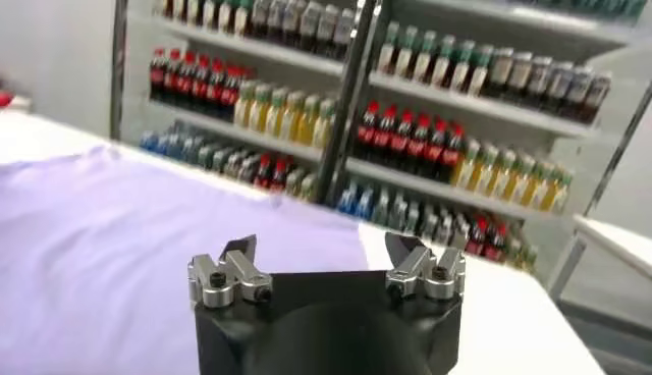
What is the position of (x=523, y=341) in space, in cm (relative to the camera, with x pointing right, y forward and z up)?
(18.5, 32.0, -14.4)

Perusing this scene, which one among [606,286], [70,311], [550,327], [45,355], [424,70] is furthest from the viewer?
[606,286]

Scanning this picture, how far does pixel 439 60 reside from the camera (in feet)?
3.501

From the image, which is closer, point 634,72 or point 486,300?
point 486,300

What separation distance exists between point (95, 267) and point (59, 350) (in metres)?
0.083

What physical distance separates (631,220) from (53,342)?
2345 millimetres

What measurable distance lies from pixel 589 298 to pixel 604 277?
128mm

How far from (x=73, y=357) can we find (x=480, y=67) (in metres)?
1.146

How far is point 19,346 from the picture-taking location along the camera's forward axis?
0.219m

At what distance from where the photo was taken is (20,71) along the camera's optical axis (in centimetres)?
175.3

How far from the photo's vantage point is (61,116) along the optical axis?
1.796 m

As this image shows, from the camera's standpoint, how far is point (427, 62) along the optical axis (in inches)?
42.12

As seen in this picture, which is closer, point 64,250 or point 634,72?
point 64,250

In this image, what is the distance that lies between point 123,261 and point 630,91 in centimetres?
160.2

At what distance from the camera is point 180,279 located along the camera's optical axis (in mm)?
300

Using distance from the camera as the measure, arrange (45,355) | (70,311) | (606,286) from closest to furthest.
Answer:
1. (45,355)
2. (70,311)
3. (606,286)

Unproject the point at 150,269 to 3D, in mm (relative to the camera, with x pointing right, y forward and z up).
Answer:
(-161, 301, -70)

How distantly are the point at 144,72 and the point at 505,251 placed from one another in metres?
1.602

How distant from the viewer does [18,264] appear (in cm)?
27.6

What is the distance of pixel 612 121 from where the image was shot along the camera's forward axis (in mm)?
1243

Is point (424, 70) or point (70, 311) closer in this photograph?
point (70, 311)

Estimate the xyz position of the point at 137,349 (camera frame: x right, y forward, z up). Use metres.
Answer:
(-0.134, 0.233, -0.109)

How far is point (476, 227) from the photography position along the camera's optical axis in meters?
1.050
